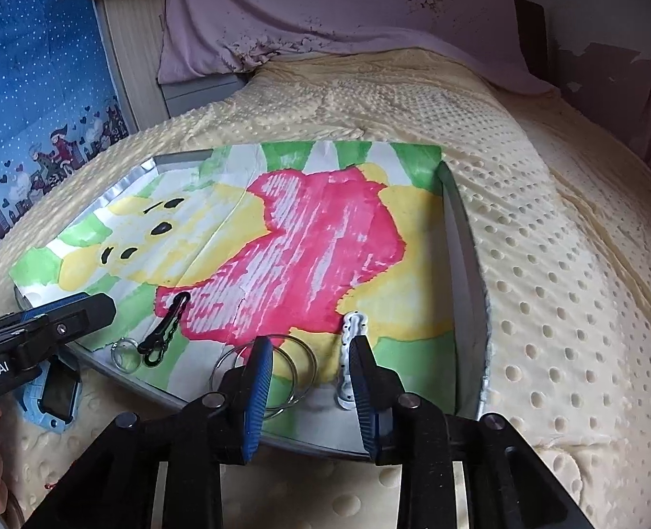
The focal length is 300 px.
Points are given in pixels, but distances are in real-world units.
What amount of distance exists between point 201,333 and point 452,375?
0.456 ft

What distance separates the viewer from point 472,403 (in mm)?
96

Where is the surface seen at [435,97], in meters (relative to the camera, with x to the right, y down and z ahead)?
(0.252, -0.374, 0.552)

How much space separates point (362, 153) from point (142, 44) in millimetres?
1401

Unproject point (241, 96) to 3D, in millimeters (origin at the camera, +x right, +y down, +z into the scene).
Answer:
(-226, -467, 698)

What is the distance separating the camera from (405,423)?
70 millimetres

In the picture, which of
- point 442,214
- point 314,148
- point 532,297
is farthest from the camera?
point 314,148

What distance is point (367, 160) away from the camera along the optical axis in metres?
0.264

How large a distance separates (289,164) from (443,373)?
23.5cm

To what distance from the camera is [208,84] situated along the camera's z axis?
3.440ft

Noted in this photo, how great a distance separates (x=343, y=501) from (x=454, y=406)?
0.208ft

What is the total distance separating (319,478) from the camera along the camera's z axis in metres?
0.099

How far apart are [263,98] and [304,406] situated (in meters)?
0.730

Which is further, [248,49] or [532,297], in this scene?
[248,49]

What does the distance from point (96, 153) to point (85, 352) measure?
102.7 cm

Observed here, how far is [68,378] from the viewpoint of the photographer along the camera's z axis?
12.1 centimetres

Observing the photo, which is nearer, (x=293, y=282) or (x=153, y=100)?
(x=293, y=282)

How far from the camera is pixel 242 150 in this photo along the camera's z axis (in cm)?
29.2

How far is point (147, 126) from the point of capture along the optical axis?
1088 millimetres

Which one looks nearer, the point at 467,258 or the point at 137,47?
the point at 467,258

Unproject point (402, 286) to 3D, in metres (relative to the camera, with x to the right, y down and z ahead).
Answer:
(0.048, 0.013, 0.180)

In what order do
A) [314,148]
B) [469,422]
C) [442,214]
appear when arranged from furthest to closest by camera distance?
[314,148] → [442,214] → [469,422]

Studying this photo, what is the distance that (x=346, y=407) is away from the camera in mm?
124
